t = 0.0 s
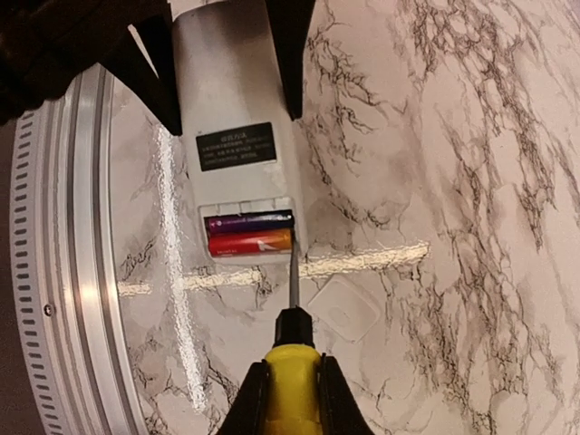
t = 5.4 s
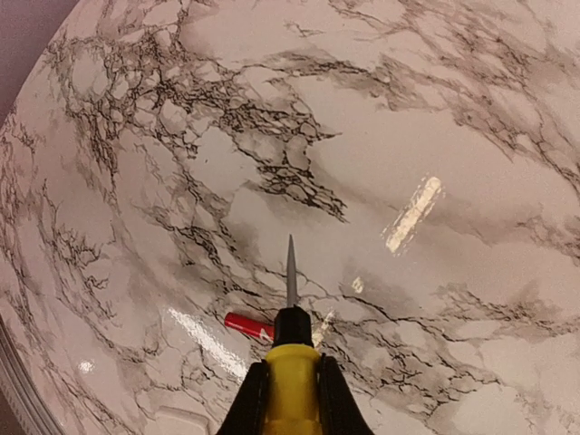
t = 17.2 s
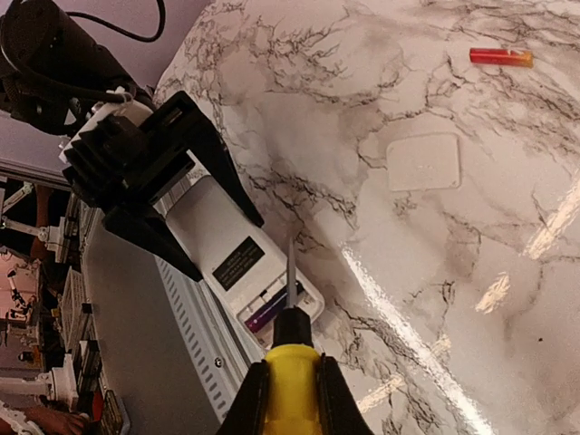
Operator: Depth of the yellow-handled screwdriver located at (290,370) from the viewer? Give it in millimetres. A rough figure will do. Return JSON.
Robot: {"result_mm": 82}
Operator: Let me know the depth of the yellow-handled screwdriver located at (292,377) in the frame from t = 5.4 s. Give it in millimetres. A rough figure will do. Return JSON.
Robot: {"result_mm": 80}
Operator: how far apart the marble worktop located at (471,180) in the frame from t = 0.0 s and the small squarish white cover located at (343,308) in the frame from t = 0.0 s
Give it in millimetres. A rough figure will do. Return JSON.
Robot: {"result_mm": 159}
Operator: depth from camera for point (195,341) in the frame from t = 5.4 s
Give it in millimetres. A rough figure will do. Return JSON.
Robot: {"result_mm": 211}
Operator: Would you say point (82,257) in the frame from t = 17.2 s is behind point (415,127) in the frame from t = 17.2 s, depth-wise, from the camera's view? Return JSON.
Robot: {"result": true}
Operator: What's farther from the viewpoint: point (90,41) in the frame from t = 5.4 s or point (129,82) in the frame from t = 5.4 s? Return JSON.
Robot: {"result": "point (90,41) in the frame from t = 5.4 s"}
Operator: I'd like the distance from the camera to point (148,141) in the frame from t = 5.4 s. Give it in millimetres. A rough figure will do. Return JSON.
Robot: {"result_mm": 249}
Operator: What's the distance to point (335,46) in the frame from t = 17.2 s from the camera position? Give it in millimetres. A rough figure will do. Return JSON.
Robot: {"result_mm": 254}
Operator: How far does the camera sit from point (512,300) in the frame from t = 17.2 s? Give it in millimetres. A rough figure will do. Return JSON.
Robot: {"result_mm": 133}
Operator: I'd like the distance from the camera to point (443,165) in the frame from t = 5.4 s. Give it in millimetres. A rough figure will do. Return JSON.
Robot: {"result_mm": 178}
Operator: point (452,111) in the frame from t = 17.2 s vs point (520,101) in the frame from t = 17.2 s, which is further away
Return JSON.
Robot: {"result": "point (452,111) in the frame from t = 17.2 s"}
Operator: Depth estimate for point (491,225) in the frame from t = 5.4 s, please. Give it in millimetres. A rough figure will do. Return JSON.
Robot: {"result_mm": 164}
